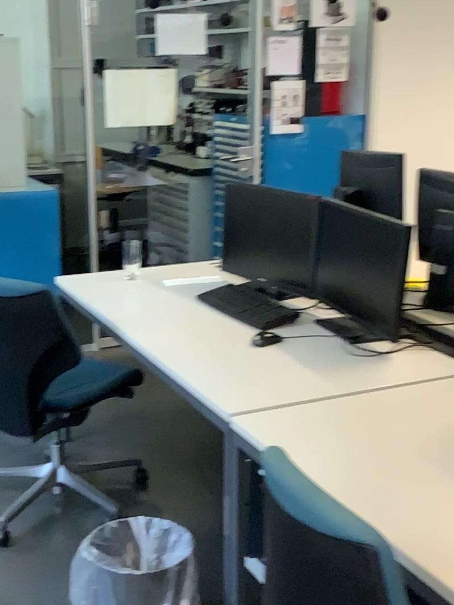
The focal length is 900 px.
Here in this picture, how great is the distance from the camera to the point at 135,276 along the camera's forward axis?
12.3ft

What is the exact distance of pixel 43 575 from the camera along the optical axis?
285cm

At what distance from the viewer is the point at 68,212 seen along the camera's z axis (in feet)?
15.8

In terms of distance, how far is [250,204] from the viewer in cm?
346

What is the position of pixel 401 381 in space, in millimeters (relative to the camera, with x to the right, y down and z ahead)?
(487, 220, 2543)

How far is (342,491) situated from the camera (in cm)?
188

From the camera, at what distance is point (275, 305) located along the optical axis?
10.2 feet

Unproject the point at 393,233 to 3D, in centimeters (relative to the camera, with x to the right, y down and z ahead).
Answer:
(51, -21, 277)

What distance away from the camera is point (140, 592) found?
2404mm

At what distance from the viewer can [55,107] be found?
4821 millimetres

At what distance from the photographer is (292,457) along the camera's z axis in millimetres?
2036

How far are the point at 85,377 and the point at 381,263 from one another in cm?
111

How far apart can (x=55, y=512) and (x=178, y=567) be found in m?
0.75

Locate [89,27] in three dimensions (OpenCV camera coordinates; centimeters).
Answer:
(-71, -144, 463)
